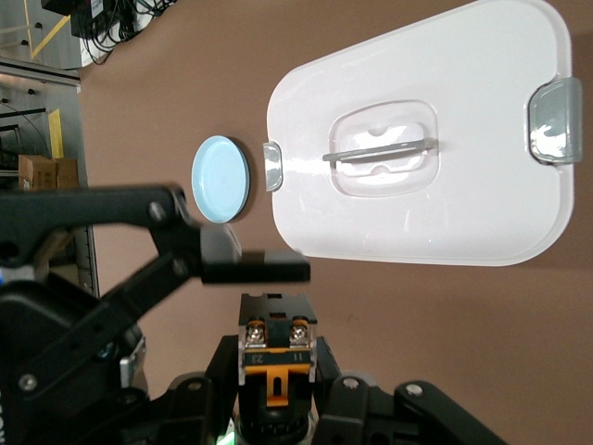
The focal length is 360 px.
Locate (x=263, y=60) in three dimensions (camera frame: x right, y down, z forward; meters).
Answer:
(-0.066, -0.308, 0.673)

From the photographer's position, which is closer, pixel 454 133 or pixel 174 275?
pixel 174 275

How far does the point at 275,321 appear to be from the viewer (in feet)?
0.413

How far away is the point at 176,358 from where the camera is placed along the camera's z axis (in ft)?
3.168

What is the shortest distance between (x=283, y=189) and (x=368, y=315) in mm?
261

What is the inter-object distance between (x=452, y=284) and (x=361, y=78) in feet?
0.985

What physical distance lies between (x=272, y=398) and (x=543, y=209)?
28.0 cm

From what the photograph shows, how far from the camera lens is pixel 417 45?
343mm

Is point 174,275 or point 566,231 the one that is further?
point 566,231

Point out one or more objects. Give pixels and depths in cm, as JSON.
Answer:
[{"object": "switch", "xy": [278, 357], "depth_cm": 12.3}]

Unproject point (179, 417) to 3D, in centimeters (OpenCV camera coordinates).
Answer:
(-3.2, 5.2, 9.5)

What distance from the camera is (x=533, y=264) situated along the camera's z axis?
1.416 feet

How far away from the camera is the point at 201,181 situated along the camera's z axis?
801 millimetres

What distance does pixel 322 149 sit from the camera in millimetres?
426

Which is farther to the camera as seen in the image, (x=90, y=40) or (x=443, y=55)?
(x=90, y=40)

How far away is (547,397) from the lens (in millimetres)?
434

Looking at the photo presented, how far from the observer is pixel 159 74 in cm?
89.3

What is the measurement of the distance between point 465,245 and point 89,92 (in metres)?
1.259
